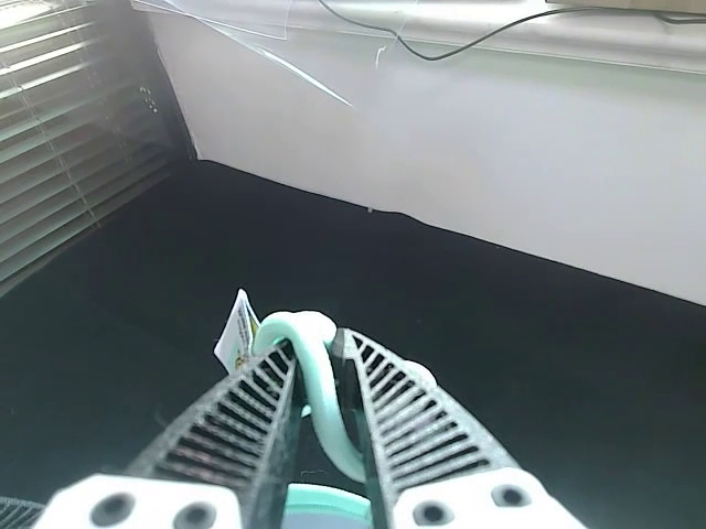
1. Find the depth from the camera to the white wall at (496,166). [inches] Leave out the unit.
19.7
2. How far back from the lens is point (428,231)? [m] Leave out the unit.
0.632
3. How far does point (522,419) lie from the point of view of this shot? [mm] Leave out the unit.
455
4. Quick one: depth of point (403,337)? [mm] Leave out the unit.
524
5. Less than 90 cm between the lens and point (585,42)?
yes
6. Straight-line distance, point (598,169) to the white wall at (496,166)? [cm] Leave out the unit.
9.1
